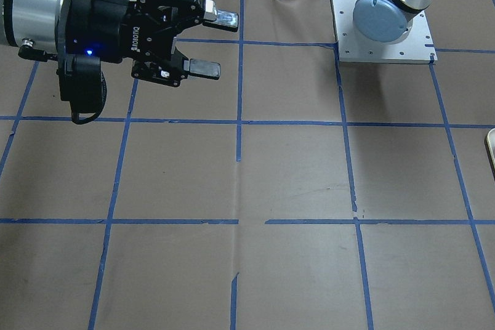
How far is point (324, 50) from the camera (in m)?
1.092
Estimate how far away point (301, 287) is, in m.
0.797
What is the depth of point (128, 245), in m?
0.822
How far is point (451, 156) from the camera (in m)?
0.948
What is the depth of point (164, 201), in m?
0.868
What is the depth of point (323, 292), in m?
0.793
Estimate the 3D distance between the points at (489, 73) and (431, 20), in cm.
21.0
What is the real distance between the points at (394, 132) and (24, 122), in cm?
82.7
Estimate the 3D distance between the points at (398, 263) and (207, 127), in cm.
49.1
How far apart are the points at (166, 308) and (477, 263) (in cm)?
59.4
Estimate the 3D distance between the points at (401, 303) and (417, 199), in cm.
22.0
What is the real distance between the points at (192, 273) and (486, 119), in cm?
74.5
